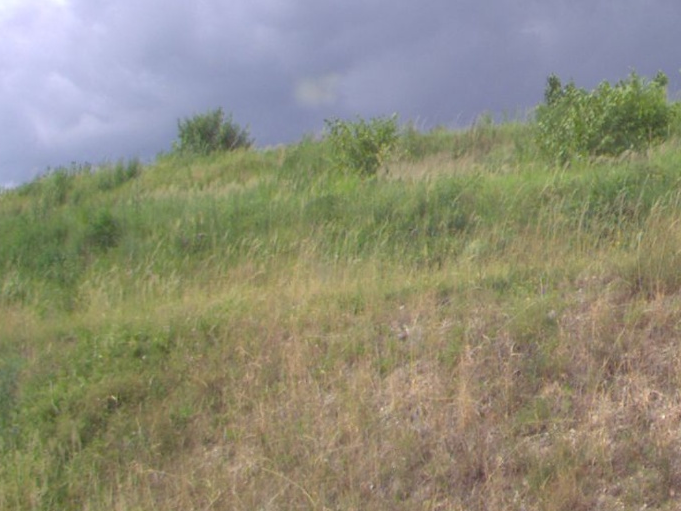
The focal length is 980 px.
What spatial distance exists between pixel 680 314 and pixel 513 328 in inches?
53.2

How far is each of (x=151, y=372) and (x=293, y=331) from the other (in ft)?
5.12

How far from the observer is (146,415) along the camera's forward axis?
9147 mm

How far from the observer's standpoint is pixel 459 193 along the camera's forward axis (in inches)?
696

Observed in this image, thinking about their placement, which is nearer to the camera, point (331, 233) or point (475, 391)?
point (475, 391)

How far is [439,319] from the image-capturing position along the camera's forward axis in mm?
8775

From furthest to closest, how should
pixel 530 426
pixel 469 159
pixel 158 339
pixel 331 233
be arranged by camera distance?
pixel 469 159, pixel 331 233, pixel 158 339, pixel 530 426

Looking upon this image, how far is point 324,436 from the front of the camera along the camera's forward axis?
7.90 metres

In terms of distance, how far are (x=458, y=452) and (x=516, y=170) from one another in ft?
48.2

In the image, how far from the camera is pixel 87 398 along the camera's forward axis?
10171mm

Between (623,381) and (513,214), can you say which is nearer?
(623,381)

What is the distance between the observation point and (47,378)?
11.3 meters

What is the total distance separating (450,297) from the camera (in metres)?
9.81

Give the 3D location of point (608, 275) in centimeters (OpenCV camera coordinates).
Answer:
(234, 16, 838)

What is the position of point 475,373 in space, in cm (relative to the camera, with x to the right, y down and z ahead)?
(104, 87, 751)

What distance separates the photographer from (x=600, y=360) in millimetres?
6975

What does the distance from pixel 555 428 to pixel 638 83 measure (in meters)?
15.6

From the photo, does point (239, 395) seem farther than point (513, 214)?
No

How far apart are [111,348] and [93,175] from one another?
30.2 meters

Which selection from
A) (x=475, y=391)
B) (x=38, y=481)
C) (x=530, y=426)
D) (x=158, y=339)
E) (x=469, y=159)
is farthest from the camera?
(x=469, y=159)

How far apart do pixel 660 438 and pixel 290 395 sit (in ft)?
12.0

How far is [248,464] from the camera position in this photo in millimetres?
7855

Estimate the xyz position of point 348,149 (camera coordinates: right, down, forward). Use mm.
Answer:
(299, -2698, 26577)
